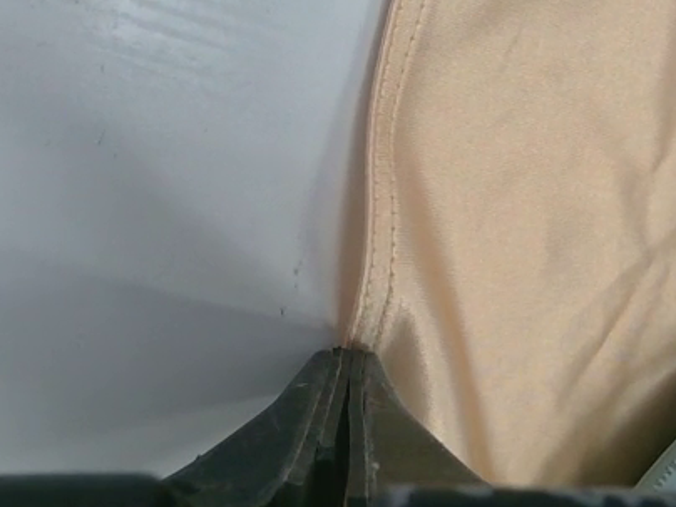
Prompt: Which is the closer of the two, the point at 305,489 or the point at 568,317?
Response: point at 305,489

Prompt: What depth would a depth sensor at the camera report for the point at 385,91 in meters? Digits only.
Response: 0.132

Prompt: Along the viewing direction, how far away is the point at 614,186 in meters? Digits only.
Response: 0.168

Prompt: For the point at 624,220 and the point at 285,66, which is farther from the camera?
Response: point at 624,220

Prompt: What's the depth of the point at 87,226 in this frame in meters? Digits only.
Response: 0.118

